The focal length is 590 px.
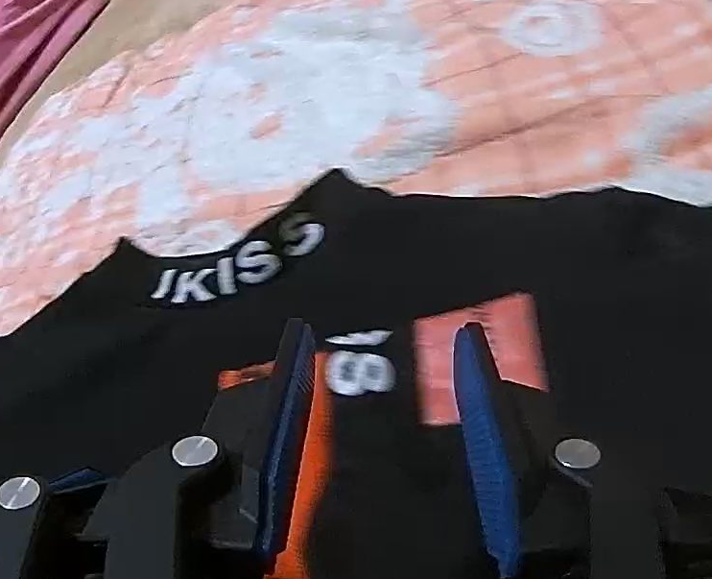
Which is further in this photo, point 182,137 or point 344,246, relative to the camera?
point 182,137

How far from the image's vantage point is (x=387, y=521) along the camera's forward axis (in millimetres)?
181

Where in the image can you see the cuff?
(306, 486)

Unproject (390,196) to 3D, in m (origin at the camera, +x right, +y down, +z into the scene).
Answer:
(0.015, -0.041, 0.260)

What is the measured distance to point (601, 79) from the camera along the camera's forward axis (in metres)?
0.27

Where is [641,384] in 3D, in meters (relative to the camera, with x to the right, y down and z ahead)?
(0.087, 0.032, 0.166)

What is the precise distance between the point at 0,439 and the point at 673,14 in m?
0.45

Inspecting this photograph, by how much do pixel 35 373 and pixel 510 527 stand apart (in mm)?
302

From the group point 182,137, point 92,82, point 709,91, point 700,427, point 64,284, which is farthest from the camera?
point 92,82

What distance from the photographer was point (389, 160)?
296 mm

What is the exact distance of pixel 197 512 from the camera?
7.2 cm

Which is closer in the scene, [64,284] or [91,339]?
[91,339]

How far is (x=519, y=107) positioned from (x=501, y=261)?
0.350ft

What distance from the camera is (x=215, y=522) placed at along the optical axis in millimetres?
72

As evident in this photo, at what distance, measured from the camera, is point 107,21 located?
0.79m

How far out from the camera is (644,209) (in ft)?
0.68

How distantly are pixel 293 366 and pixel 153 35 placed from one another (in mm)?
649

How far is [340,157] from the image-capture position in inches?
12.53
